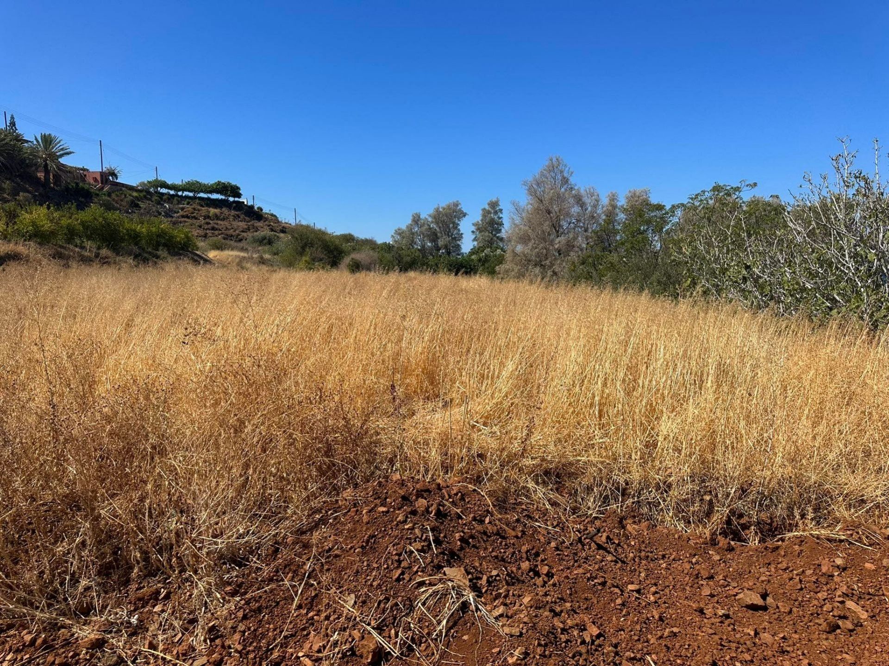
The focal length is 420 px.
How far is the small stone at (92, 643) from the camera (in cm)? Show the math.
Edge pixels: (78, 646), (106, 639)
True span: about 9.8 cm
Span in the image = sqrt((106 - 78)^2 + (646 - 639)^2) = 29 px
Depth = focal length * true span / span in the image = 420 * 9.8 / 29 = 141.9 cm
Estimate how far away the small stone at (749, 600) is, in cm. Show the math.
Edge pixels: (736, 597), (767, 607)
True span: about 13.1 cm
Span in the image = sqrt((767 - 736)^2 + (607 - 597)^2) = 33 px
Depth = focal length * true span / span in the image = 420 * 13.1 / 33 = 166.7 cm
